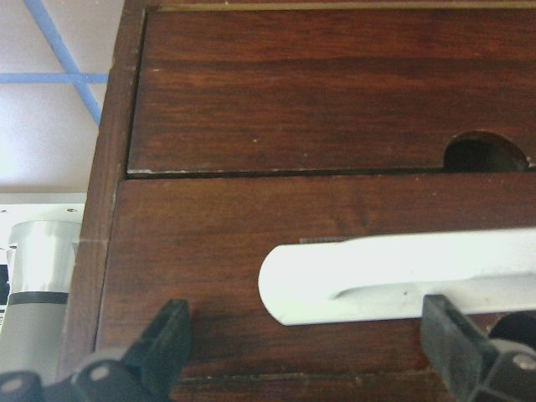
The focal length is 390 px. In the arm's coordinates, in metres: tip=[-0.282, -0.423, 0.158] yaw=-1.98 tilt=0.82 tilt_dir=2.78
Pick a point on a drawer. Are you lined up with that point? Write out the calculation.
Drawer: at (266, 92)
Where the gripper would land if it went straight down: (302, 295)
Gap right in the image: about -0.010 m
Gap up in the image: about 0.022 m
Image right, in the arm's axes = (cos(yaw), sin(yaw)) = (cos(-1.98), sin(-1.98)) = (-0.398, -0.917)
Image up, in the arm's axes = (-sin(yaw), cos(yaw)) = (0.917, -0.398)
Move = gap right * image right + gap up * image up = -0.010 * (-0.398, -0.917) + 0.022 * (0.917, -0.398) = (0.024, 0.000) m
Goal = tip + move = (-0.282, -0.423) + (0.024, 0.000) = (-0.258, -0.423) m
Length of the move = sqrt(0.024^2 + 0.000^2) = 0.024 m
Lined up (within 0.02 m)? 0.024 >= 0.02, so no
